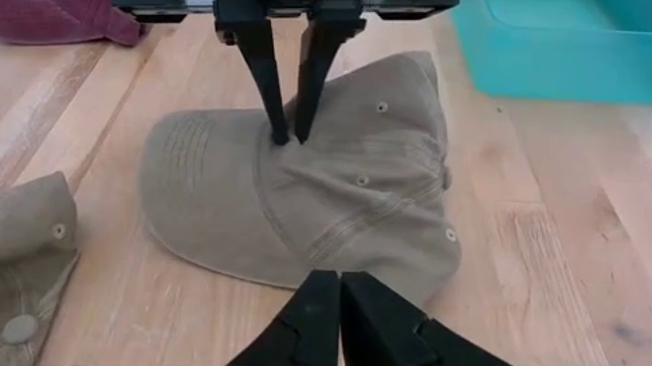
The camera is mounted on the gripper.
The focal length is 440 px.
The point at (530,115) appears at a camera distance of 15.3 inches.
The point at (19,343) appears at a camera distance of 8.4 inches.
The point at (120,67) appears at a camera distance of 16.1 inches.
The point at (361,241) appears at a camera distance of 9.5 inches.
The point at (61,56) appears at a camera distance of 16.4 inches.
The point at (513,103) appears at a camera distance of 15.8 inches.
